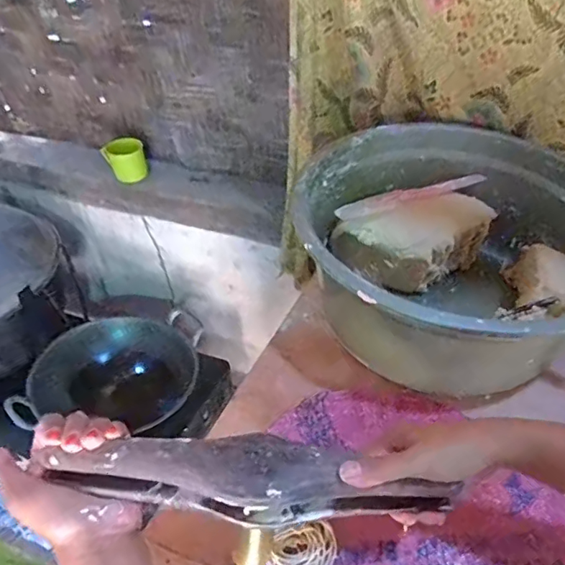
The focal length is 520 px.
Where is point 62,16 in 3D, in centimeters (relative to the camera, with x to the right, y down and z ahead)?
(-43.0, -51.9, 117.4)

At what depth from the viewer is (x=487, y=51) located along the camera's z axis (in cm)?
75.2

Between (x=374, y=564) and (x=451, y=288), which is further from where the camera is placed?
(x=451, y=288)

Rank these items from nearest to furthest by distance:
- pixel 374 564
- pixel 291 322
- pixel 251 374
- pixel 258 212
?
pixel 374 564 < pixel 251 374 < pixel 291 322 < pixel 258 212

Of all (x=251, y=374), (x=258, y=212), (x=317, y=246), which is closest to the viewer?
(x=317, y=246)

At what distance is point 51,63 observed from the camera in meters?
1.270

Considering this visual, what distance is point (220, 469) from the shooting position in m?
0.372

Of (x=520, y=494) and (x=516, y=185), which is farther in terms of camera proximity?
(x=516, y=185)

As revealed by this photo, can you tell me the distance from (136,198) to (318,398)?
2.641 feet

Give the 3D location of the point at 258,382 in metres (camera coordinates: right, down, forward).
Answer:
(-0.028, 0.127, 0.642)

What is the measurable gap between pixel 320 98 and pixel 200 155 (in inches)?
16.14

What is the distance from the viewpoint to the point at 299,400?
0.623 m

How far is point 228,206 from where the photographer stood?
1.169 meters

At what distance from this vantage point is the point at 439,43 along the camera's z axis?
768 millimetres

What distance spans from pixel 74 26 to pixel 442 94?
78.8cm

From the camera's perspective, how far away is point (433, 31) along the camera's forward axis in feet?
2.504

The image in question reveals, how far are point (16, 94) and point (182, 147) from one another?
0.453 metres

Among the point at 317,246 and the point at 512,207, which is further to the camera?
the point at 512,207

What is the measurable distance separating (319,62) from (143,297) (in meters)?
0.814

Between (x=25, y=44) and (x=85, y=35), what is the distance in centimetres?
17.5

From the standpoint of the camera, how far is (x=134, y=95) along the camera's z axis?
122.1 cm

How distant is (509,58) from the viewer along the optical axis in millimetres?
744

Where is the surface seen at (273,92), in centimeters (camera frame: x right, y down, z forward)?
(-1.0, -36.3, 107.5)
